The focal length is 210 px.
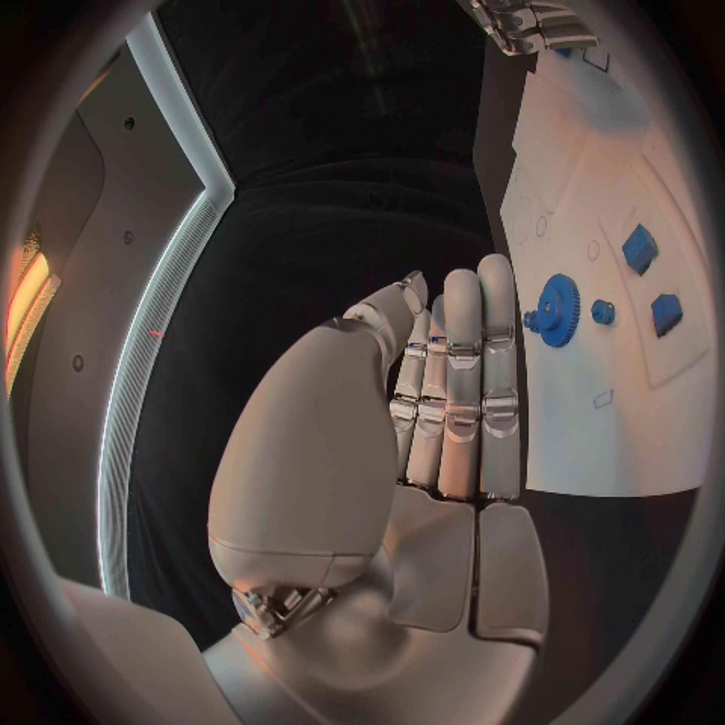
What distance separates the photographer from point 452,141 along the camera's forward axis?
78.5 centimetres

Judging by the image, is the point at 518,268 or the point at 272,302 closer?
the point at 518,268

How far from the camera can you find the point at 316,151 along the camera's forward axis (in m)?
1.006

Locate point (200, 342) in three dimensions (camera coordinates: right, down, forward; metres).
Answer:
(-0.837, -0.088, 0.853)

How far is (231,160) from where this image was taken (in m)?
1.050

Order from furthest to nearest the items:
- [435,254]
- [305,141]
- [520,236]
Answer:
1. [305,141]
2. [435,254]
3. [520,236]

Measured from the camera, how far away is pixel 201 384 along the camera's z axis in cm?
78.1

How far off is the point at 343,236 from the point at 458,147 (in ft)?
2.456

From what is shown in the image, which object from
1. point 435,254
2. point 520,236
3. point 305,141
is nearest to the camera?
point 520,236

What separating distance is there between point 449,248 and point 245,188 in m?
1.538

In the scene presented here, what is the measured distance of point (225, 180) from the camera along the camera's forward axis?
1109 millimetres

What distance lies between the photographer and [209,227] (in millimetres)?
1110

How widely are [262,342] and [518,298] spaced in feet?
2.722

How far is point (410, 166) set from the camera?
90.2 cm

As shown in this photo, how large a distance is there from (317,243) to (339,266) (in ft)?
0.562

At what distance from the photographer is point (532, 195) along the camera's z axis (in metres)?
0.204

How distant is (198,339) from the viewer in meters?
0.860

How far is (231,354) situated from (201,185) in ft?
3.725

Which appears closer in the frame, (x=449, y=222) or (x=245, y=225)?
(x=449, y=222)

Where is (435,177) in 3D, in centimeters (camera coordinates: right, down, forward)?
(35.5, -75.2, 85.2)

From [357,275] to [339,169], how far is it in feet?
2.276

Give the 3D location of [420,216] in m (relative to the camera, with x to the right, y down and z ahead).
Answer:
(0.239, -0.509, 0.796)
